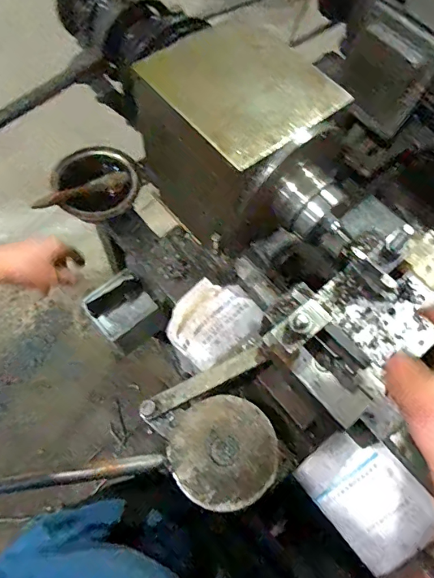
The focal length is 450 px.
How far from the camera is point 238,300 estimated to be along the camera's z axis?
0.638 metres

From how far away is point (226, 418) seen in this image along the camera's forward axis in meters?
0.441

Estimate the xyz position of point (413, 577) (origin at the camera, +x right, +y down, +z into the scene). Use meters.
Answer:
(0.225, 0.328, 0.525)

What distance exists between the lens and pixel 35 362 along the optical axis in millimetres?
1349

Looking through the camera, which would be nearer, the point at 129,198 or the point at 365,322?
the point at 365,322

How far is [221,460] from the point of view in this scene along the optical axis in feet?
1.401

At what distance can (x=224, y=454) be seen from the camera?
429mm

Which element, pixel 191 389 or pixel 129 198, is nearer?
pixel 191 389

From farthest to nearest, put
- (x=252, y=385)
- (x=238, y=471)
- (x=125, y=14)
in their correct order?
1. (x=125, y=14)
2. (x=252, y=385)
3. (x=238, y=471)

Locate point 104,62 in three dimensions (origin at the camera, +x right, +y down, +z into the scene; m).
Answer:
(-0.143, -0.290, 0.572)

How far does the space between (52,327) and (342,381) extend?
115.3cm

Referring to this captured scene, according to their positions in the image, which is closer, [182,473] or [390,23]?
[182,473]

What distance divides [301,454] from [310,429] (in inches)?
1.08

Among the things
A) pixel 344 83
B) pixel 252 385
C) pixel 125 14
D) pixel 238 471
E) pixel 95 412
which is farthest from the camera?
pixel 95 412

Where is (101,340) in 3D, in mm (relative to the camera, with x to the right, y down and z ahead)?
(-350, 154, 1379)

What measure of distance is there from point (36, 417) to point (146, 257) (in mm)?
813

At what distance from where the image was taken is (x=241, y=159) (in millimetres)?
420

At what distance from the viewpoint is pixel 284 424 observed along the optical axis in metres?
0.472

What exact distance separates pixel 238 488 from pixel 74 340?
105.7 centimetres

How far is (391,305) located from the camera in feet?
1.523

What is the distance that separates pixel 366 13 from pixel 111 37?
351 mm

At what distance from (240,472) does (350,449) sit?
0.687ft

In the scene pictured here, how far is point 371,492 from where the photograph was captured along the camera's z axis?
55.5 cm
